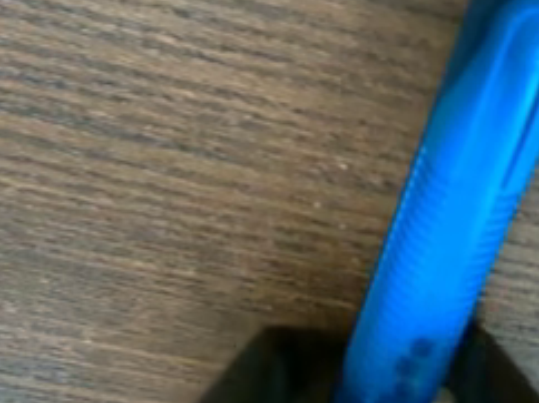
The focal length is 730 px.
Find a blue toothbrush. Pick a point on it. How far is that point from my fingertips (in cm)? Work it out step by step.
Where the fingertips would meet: at (371, 364), depth ≈ 9.5 cm
Blue toothbrush: at (520, 36), depth ≈ 6.7 cm
Ahead = object depth - fingertip depth = 6.7 - 9.5 = -2.8 cm
Right of the fingertips ≈ 1.4 cm
Down from the fingertips ≈ -4.0 cm
Total distance = sqrt(ahead^2 + right^2 + down^2) = sqrt((-2.8)^2 + 1.4^2 + (-4.0)^2) = 5.1 cm
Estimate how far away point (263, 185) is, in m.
0.085
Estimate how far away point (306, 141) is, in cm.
8.2
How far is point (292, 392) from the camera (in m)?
0.098
